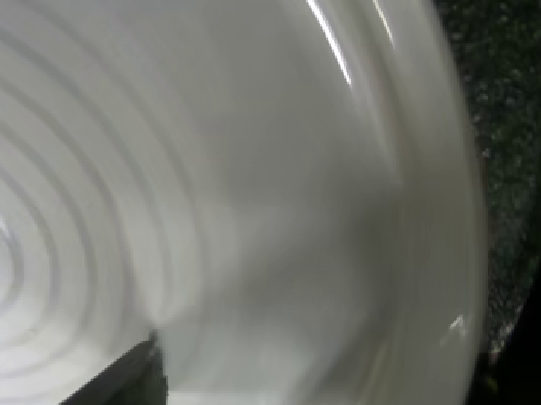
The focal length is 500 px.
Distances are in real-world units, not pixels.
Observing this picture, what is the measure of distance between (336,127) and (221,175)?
0.074 feet

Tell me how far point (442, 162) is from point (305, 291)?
0.118 ft

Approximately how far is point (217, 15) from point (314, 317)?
0.060 m

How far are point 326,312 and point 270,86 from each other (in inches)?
1.82

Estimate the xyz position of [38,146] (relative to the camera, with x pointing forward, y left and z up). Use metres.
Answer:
(0.094, 0.043, 0.010)

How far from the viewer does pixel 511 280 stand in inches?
3.69

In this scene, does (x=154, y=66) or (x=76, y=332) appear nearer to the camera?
(x=154, y=66)

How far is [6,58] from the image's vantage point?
8.7cm

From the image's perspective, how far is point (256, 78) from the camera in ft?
0.271

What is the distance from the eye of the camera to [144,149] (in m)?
0.091

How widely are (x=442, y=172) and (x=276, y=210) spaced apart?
0.099 feet

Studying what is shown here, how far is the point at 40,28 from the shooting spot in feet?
0.275

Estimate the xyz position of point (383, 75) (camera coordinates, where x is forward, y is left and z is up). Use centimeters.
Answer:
(8.0, -1.9, 2.1)

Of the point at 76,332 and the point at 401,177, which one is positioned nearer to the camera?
the point at 401,177

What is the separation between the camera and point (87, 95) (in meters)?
0.088

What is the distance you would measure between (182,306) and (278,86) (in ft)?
0.164

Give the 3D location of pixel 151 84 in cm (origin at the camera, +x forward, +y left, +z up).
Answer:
(8.6, 2.0, 2.0)

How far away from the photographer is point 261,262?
3.79 inches

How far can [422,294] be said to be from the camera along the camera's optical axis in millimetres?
95

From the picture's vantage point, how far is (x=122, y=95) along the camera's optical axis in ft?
0.286
